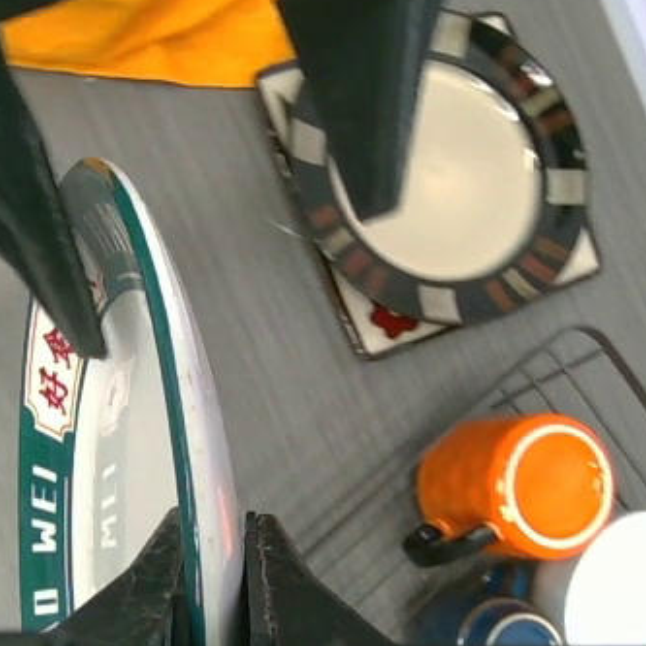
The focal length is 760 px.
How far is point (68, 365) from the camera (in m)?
0.234
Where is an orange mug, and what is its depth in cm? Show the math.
Pixel: (507, 485)
Edge pixels: (418, 495), (614, 482)
Apparent span = √((614 - 418)² + (495 - 482)²) = 196 px
Physical span ≈ 11.3 cm
Depth = focal length · physical span / apparent span = 760 · 11.3 / 196 = 43.8 cm
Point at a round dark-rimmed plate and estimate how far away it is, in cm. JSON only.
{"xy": [485, 224], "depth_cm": 52.5}
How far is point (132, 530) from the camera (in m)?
0.213
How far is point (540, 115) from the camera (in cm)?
53.5
